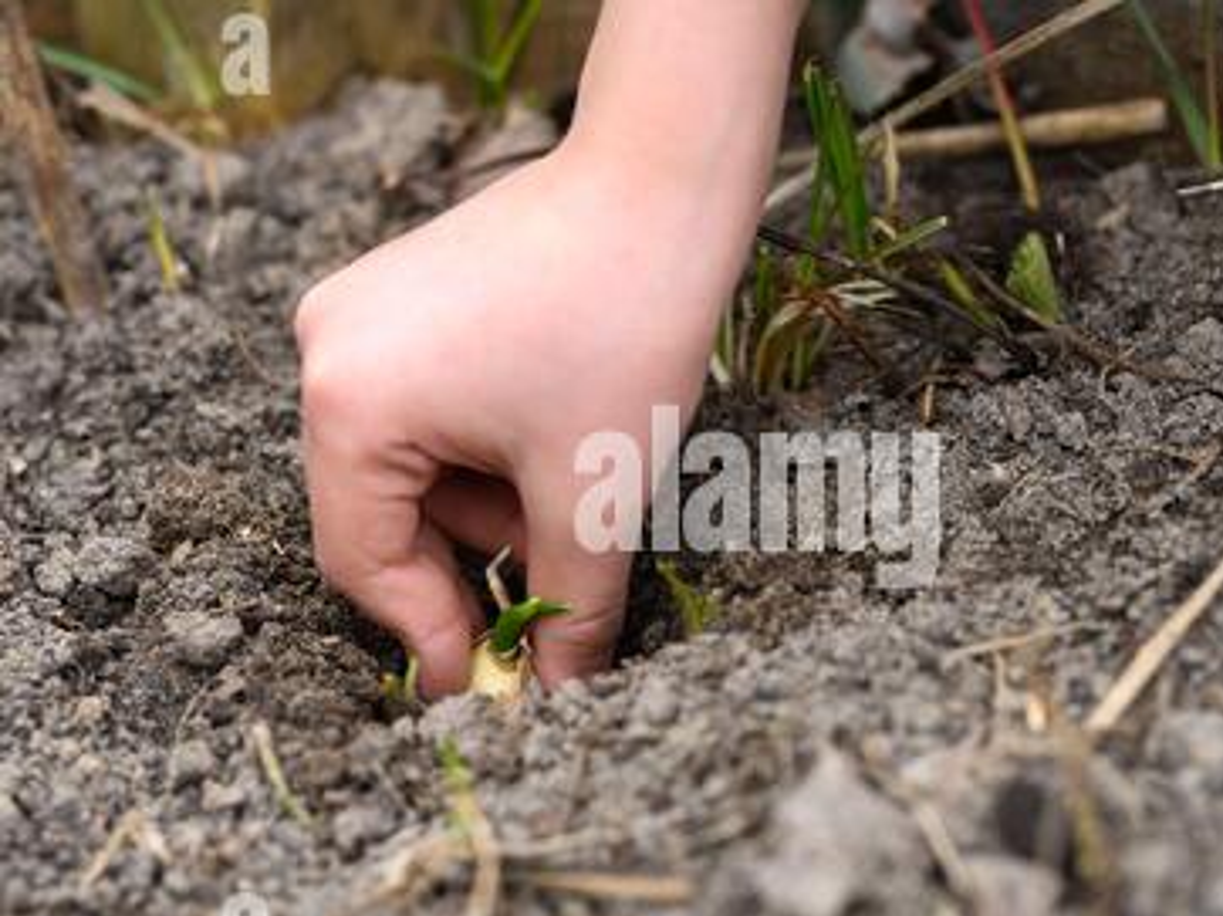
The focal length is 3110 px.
the spot at pixel 690,664–the green grass blade near 839,163 distance (inches): 6.0
distance camera to the spot at pixel 690,664 (inches): 25.3
the green grass blade near 839,163 distance to camera (inches): 28.9
camera depth of the spot at pixel 603,850 (inches): 23.3
camera range to the spot at pixel 69,59 (inches): 34.8
sensor-to-spot at pixel 211,285 distance (inches): 33.1
